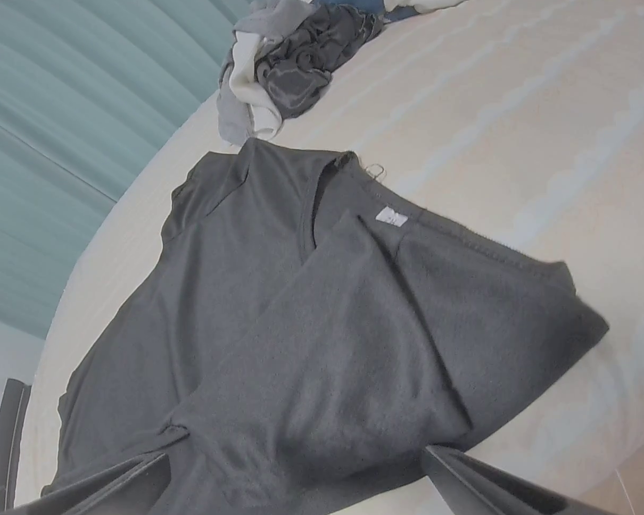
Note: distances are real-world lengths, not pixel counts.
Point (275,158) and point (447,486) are 0.29 m apart.
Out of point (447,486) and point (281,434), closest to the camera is point (447,486).
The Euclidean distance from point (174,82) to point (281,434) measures 1.70 m.
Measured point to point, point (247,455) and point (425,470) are 0.09 m apart.
